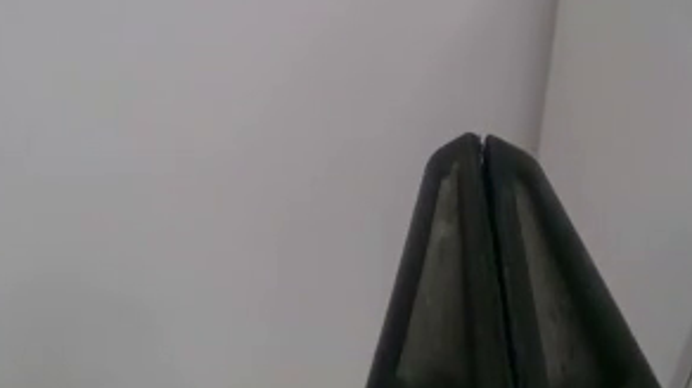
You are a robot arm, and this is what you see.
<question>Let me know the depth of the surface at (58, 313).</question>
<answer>70.5 cm</answer>
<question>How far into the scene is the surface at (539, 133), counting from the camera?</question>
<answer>61.2 cm</answer>
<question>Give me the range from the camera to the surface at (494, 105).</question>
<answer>59.5 cm</answer>
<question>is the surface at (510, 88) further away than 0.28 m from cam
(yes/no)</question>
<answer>yes</answer>
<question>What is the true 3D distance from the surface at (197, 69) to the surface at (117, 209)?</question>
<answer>14.7 cm</answer>
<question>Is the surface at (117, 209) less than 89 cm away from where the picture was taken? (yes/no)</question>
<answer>yes</answer>
